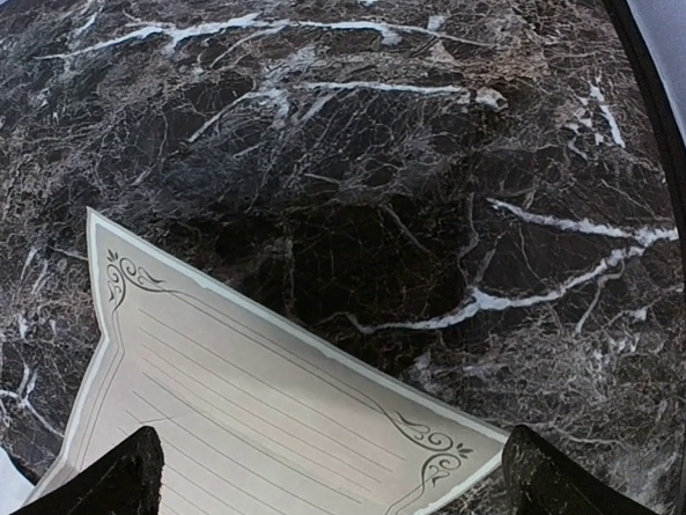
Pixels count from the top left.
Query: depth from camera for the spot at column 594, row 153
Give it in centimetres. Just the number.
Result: 17.5
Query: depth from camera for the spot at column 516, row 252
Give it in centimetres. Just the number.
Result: 17.2
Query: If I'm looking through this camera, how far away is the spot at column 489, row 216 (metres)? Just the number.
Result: 0.175
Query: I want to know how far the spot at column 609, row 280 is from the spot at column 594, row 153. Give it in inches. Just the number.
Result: 2.6
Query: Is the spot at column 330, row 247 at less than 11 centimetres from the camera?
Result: Nope
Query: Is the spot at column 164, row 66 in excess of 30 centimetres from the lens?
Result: Nope
